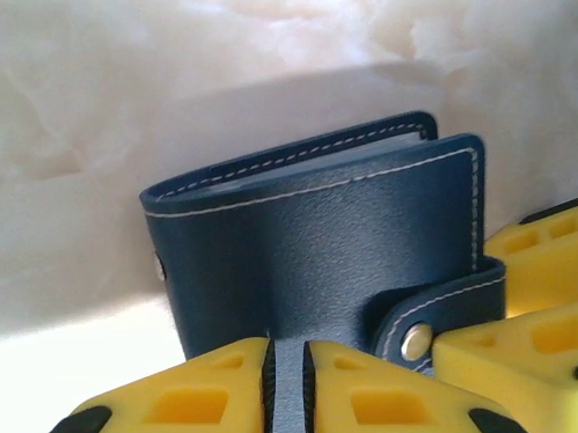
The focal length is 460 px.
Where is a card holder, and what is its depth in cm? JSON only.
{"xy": [317, 249], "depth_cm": 9.9}
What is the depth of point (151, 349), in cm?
11.1
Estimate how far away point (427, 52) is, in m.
0.121
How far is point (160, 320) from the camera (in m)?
0.110
